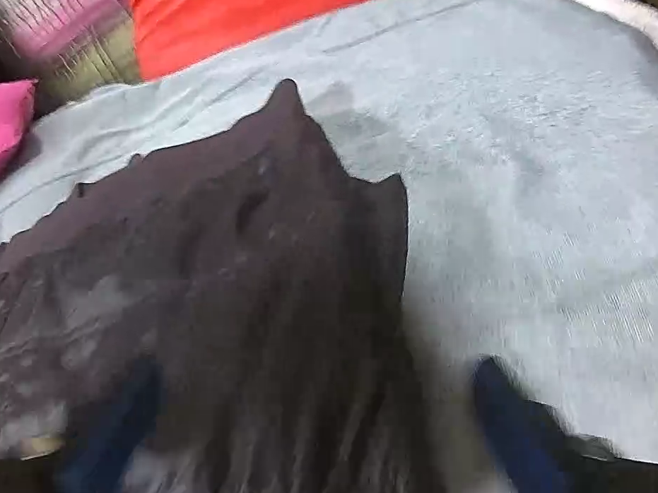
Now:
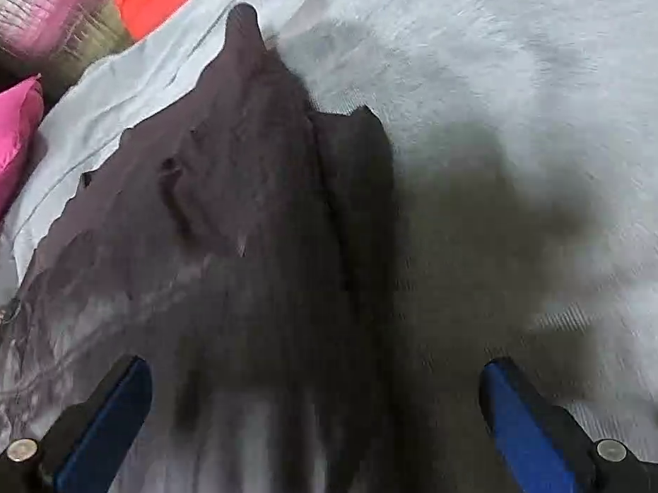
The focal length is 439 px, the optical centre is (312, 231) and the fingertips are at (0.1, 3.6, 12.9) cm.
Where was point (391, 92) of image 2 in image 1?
[407, 175]
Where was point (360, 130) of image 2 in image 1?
[391, 195]
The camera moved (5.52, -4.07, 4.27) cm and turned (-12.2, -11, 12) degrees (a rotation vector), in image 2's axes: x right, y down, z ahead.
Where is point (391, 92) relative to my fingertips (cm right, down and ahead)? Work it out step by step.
In image 1: (407, 175)
Lens distortion: small
Without the rotation = (407, 175) rotated by (12.2, 11, -12) degrees = (482, 38)
Shift in x = 482 − 391 = 91 px
Pixels from centre = 482 − 312 = 170 px
Depth = (focal length × move right − pixels from centre × move ahead) / shift = (439 × 5.52 − 170 × 4.27) / 91 = (2423.28 − 725.9) / 91 = 1697.38 / 91 = 18.7 cm
Right of the camera ≈ 3.5 cm
Down from the camera ≈ -6.2 cm
Offset = (right, down, depth) − fingertips = (3.5, -6.2, 18.7) − (0.1, 3.6, 12.9) = (3.4, -9.8, 5.8) cm
Is that point where the fingertips would close? no
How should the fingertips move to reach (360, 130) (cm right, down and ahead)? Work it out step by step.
In image 1: (391, 195)
Lens distortion: small
Without the rotation = (391, 195) rotated by (12.2, 11, -12) degrees = (467, 66)
Shift in x = 467 − 360 = 107 px
Pixels from centre = 467 − 312 = 155 px
Depth = (focal length × move right − pixels from centre × move ahead) / shift = (439 × 5.52 − 155 × 4.27) / 107 = (2423.28 − 661.85) / 107 = 1761.43 / 107 = 16.5 cm
Right of the camera ≈ 1.9 cm
Down from the camera ≈ -3.9 cm
Offset = (right, down, depth) − fingertips = (1.9, -3.9, 16.5) − (0.1, 3.6, 12.9) = (1.8, -7.5, 3.6) cm
Is that point where the fingertips would close? no
